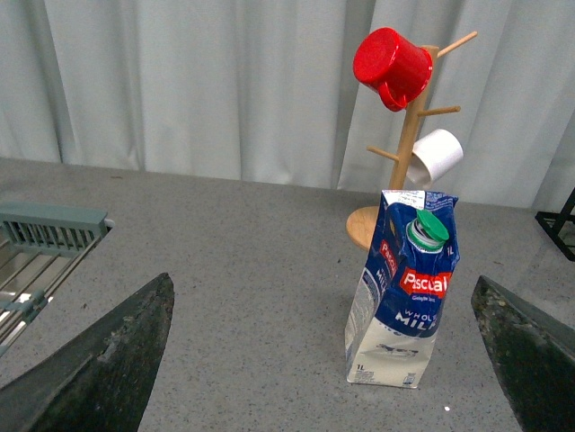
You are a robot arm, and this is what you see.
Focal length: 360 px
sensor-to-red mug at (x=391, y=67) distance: 39.6 cm
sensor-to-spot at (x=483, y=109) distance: 61.5 cm
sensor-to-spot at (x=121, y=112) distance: 68.7 cm
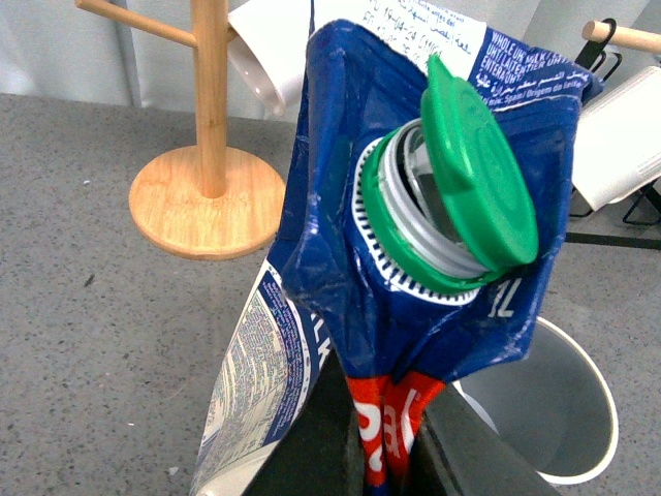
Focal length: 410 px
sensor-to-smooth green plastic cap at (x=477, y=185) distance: 5.5 cm
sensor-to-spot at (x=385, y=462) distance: 6.9 cm
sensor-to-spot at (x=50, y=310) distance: 26.4 cm
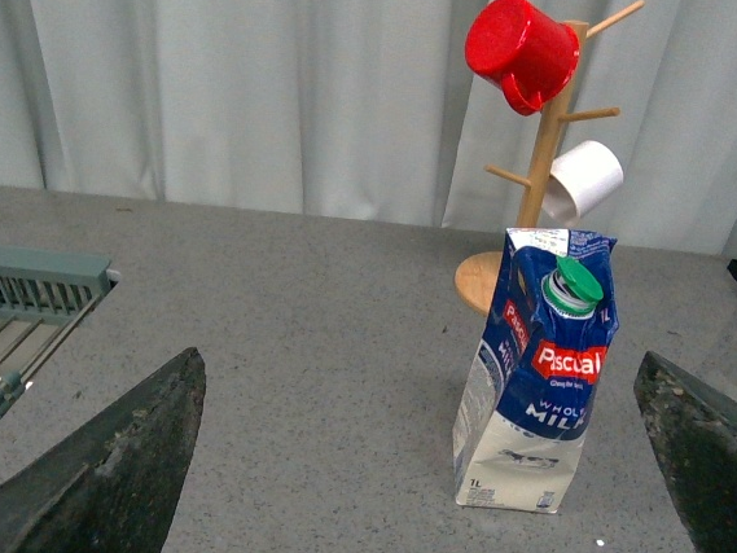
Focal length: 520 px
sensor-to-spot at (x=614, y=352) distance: 53.0 cm
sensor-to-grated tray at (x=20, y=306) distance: 61.3 cm
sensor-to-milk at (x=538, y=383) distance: 28.3 cm
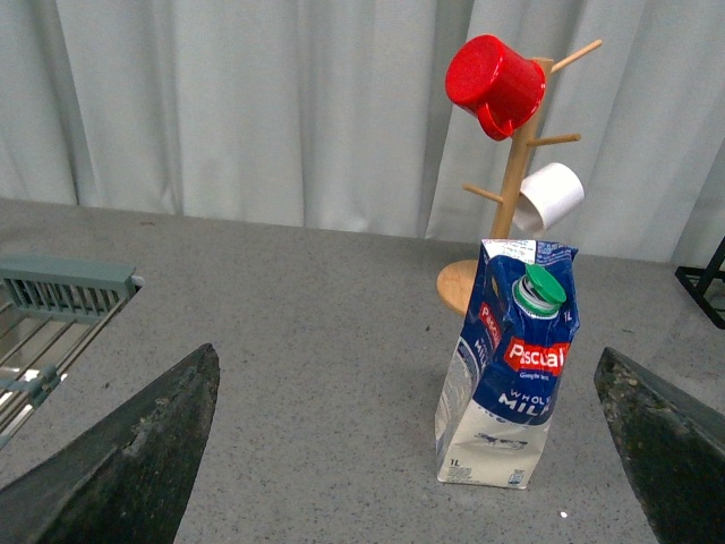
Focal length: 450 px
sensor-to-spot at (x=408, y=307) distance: 57.3 cm
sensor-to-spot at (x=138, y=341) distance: 49.2 cm
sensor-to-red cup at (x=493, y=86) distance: 39.7 cm
